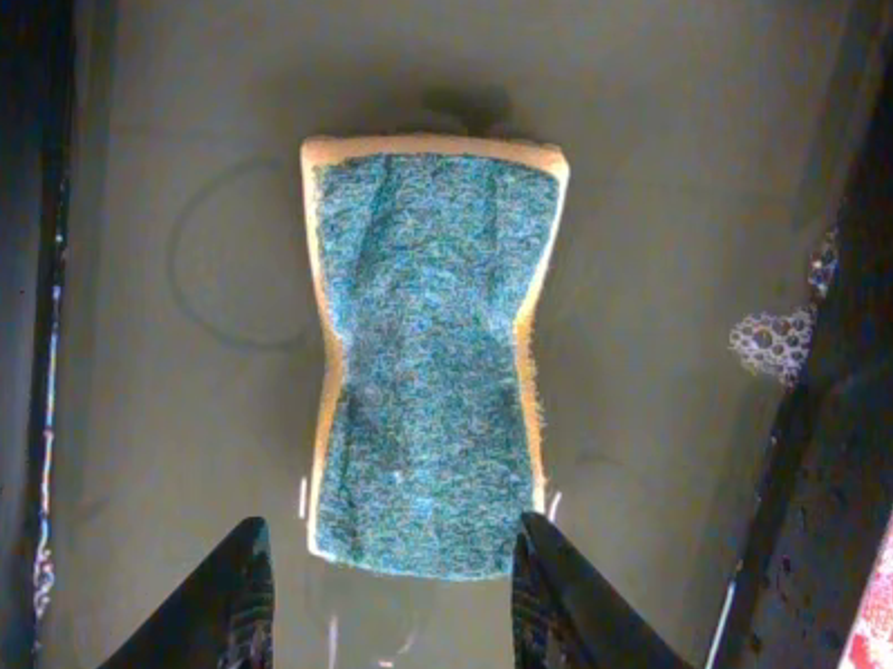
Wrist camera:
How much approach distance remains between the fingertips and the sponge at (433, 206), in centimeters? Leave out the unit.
6.5
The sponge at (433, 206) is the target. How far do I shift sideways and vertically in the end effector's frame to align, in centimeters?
0.8 right; 2.5 up
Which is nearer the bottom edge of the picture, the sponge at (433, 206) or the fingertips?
the fingertips
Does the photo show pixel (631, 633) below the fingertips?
yes
